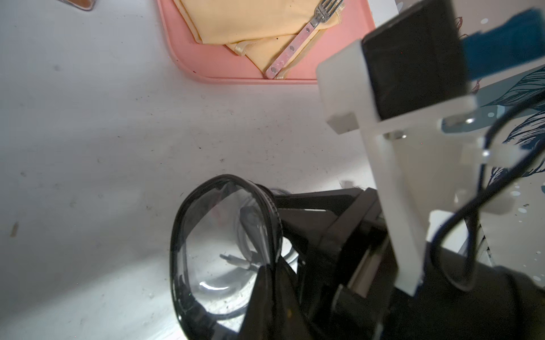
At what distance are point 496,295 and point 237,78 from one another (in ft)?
0.746

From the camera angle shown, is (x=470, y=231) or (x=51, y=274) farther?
(x=51, y=274)

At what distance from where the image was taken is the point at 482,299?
0.069 metres

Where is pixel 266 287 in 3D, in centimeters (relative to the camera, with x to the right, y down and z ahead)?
(-0.2, 4.6, 7.7)

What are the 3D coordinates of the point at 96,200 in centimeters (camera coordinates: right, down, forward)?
(-12.6, 2.3, 13.8)

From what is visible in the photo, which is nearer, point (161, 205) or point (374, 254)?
point (374, 254)

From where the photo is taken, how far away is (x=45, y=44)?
13.9 cm

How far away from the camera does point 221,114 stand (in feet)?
0.648

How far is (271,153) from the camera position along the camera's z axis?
22.0 centimetres

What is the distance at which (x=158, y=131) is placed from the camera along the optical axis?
165 mm

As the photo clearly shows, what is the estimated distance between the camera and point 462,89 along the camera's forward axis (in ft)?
0.185

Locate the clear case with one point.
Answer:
(224, 236)

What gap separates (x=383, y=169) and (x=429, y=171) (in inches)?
0.75

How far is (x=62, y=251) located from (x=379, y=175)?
192 mm

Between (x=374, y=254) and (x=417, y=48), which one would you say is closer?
(x=417, y=48)

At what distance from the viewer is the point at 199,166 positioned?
0.178 metres

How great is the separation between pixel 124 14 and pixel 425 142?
0.240 meters

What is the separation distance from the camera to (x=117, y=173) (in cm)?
14.7
